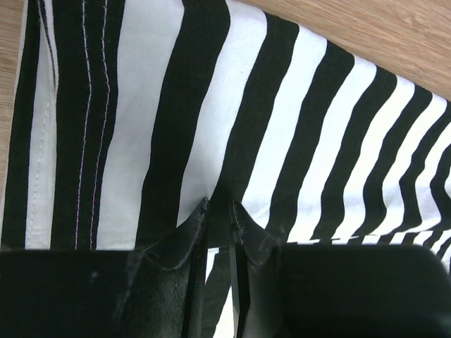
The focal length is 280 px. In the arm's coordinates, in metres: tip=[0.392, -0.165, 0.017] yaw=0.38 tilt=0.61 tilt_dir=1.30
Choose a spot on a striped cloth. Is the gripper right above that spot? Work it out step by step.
Striped cloth: at (156, 105)
Going straight down, the gripper lands at: (219, 204)
Error right in the image: about -0.029 m
Error up in the image: about 0.055 m
Image right, in the arm's axes = (cos(yaw), sin(yaw)) = (cos(0.38), sin(0.38)) = (0.929, 0.371)
Image up, in the arm's axes = (-sin(yaw), cos(yaw)) = (-0.371, 0.929)
Move = error right * image right + error up * image up = -0.029 * (0.929, 0.371) + 0.055 * (-0.371, 0.929) = (-0.047, 0.040) m
New position = tip + move = (0.392, -0.165) + (-0.047, 0.040) = (0.345, -0.125) m
Distance to move = sqrt((-0.047)^2 + 0.040^2) = 0.062 m
Lined up (within 0.02 m)? 0.062 >= 0.02, so no
